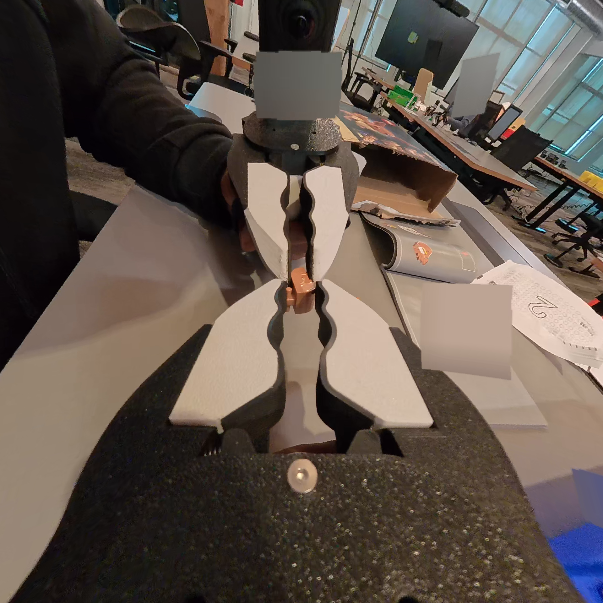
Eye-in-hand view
Depth of the spot at (93, 365) from the viewer?
Answer:
about 6.2 inches
Which is farther away in this picture, the open booklet near (434, 258) or the torn box near (408, 182)?
Answer:
the torn box
I need the actual distance from the spot at (110, 503) to the open booklet near (434, 258), not the on-screen one.
Answer:
about 13.9 inches
Judge whether the spot at (171, 351) lies more than 20 inches away from the camera. (yes/no)
Answer:
no
What's the range from the camera to the spot at (110, 503)?
Answer:
about 1.9 inches
Is it the spot at (371, 71) or the spot at (583, 282) that's closer to the camera?
Answer:
the spot at (583, 282)
